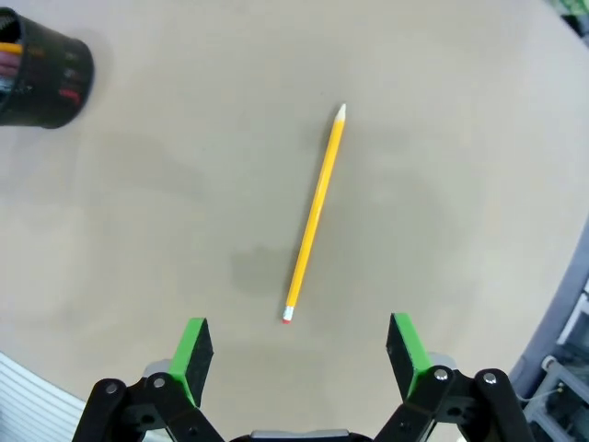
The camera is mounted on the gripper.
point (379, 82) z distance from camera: 24.0 cm
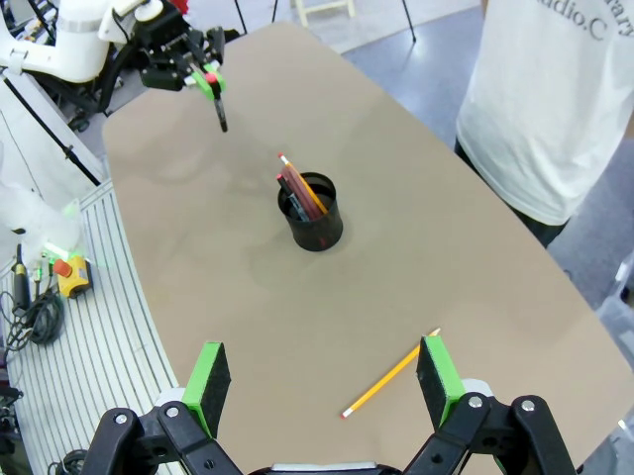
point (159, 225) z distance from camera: 63.8 cm
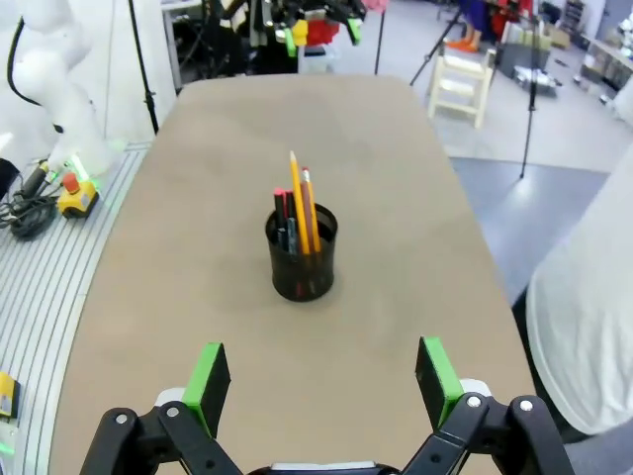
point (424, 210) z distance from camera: 56.2 cm
